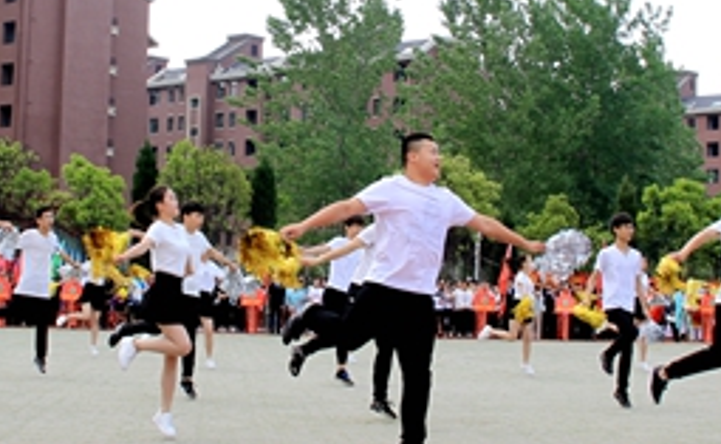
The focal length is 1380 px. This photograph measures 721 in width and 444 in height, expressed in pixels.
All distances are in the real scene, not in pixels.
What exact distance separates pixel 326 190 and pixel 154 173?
39.5ft

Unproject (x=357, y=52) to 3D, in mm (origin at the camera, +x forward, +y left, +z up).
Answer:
(63441, 129, 7849)

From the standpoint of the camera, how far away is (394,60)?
64647mm

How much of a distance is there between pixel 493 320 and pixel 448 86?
92.7 ft

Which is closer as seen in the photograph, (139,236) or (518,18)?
(139,236)

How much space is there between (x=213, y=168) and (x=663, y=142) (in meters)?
25.3

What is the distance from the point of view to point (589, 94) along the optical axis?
66.0 meters

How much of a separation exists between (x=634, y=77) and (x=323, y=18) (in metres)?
15.4

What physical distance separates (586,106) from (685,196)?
7.22 meters

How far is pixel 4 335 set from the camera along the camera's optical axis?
101 ft

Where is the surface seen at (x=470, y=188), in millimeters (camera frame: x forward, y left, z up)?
(59495, -4729, 1479)

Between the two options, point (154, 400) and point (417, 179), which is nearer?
point (417, 179)

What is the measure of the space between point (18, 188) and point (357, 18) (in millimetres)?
19471

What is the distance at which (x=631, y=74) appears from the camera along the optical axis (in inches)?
2636

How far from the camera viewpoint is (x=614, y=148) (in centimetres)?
6681

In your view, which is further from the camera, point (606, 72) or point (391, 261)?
point (606, 72)

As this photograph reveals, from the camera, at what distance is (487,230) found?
9.53 m

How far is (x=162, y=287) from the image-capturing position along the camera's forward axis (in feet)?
37.0

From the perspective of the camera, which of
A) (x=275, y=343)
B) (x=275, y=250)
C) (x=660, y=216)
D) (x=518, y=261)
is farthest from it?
(x=660, y=216)

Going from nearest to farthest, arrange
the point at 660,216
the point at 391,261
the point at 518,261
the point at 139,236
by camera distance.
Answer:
the point at 391,261 < the point at 139,236 < the point at 518,261 < the point at 660,216

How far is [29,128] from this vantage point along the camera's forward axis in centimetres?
7835

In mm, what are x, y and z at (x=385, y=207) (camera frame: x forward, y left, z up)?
(9059, -166, 95)

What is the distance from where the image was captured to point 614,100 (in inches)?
2646
